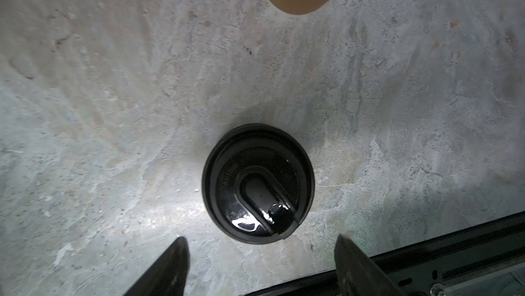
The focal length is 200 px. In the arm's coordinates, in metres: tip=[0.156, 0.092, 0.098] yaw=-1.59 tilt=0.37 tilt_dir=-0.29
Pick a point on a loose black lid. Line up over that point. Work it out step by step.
Loose black lid: pixel (258, 182)
Where the gripper would land: (251, 200)
Error right in the image ≈ 0.005 m
Error up in the image ≈ 0.012 m
Image right, in the arm's axes = (cos(yaw), sin(yaw)) = (cos(-1.59), sin(-1.59)) = (-0.019, -1.000)
Image up, in the arm's axes = (-sin(yaw), cos(yaw)) = (1.000, -0.019)
Move = error right × image right + error up × image up = 0.005 × (-0.019, -1.000) + 0.012 × (1.000, -0.019) = (0.012, -0.005) m
Goal = tip + move = (0.156, 0.092) + (0.012, -0.005) = (0.168, 0.087) m
Distance to move = √(0.012² + (-0.005)²) = 0.013 m
Already lined up (within 0.02 m)? 0.013 < 0.02, so yes
